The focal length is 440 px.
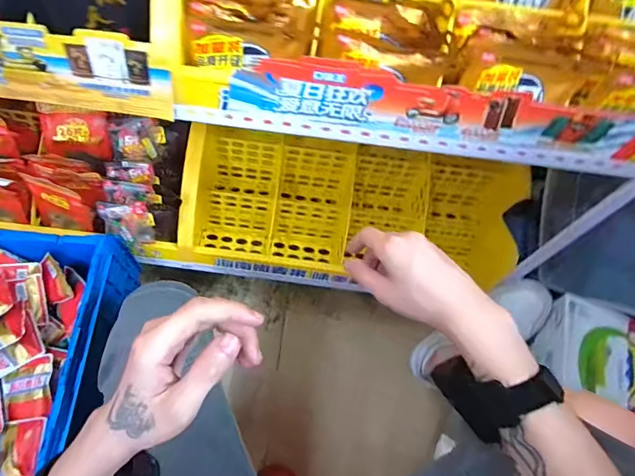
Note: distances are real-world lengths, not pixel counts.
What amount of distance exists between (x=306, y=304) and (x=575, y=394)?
2.526 ft

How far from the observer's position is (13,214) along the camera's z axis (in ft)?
2.649

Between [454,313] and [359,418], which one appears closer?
[454,313]

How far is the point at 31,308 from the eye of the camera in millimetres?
760

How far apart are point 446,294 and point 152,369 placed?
0.849ft

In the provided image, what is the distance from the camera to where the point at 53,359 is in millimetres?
720

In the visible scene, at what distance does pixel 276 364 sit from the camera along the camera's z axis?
3.708 feet

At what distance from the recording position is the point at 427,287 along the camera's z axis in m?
0.422

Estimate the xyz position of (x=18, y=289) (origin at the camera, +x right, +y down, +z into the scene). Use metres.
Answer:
(-0.560, 0.095, 0.753)

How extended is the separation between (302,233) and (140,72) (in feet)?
1.874

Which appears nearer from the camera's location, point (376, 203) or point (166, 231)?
point (166, 231)

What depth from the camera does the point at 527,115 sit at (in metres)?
0.549

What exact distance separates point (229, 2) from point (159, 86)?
12.8cm

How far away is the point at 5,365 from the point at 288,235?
0.601m

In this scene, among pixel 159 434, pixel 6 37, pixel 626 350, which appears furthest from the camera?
pixel 626 350

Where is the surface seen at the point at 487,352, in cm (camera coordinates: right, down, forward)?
(13.4, 9.2, 39.0)

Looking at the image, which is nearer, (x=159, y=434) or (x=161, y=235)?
(x=159, y=434)

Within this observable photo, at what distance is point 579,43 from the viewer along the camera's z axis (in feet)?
1.789

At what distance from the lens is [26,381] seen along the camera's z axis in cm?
70.4

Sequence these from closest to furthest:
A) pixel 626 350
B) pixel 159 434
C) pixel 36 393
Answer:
pixel 159 434, pixel 36 393, pixel 626 350

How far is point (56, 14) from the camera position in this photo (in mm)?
454

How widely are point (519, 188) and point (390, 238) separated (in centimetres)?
59.7

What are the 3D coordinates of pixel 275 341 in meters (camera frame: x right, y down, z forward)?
(-0.117, 0.264, 1.145)
